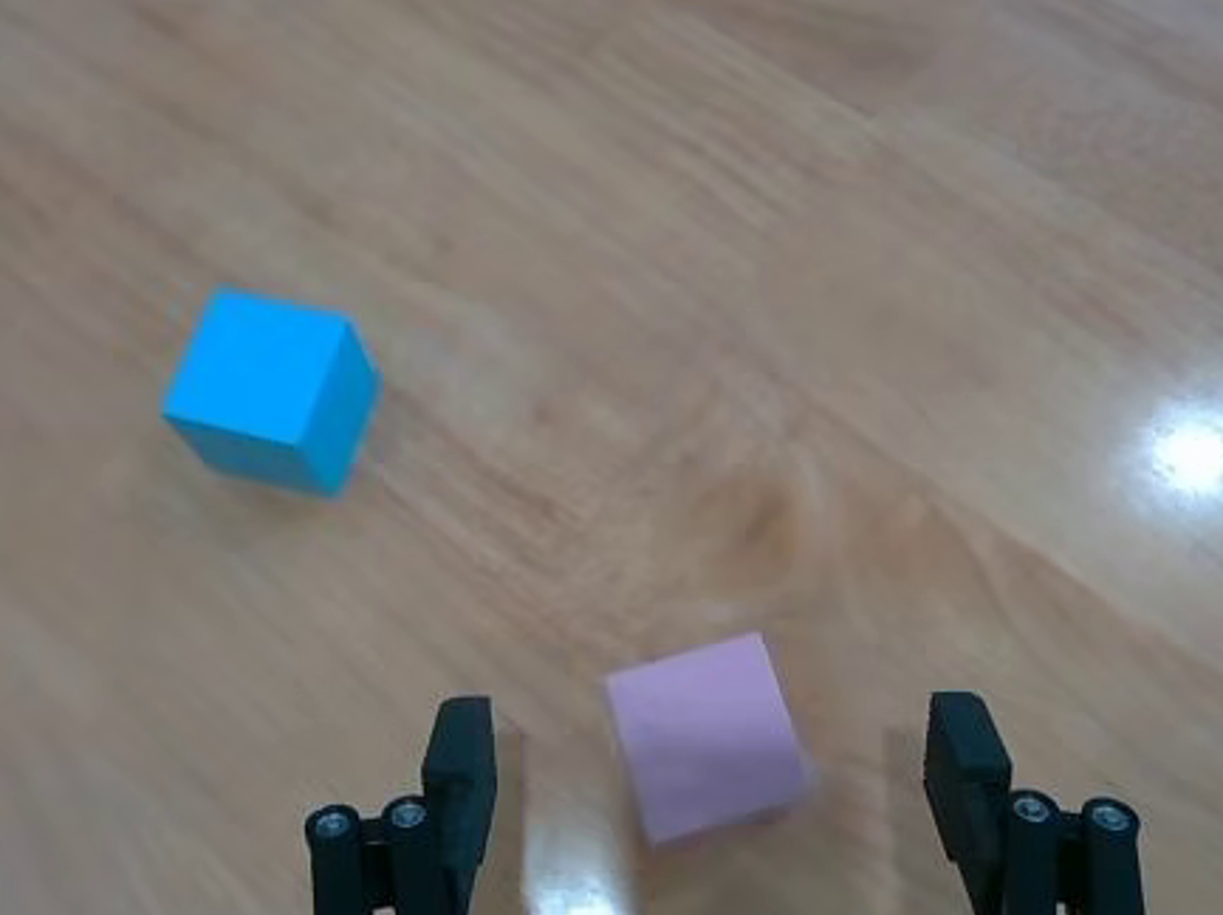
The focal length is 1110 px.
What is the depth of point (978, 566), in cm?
23.8
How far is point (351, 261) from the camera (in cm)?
26.9
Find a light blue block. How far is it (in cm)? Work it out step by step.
Pixel: (275, 388)
Edges: (179, 367), (368, 415)
Span in the image = sqrt((368 - 179)^2 + (415 - 367)^2) = 195 px
Actual span ≈ 4.0 cm
Distance from the camera = focal length * actual span / span in the image = 1110 * 4.0 / 195 = 22.8 cm
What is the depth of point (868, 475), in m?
0.246
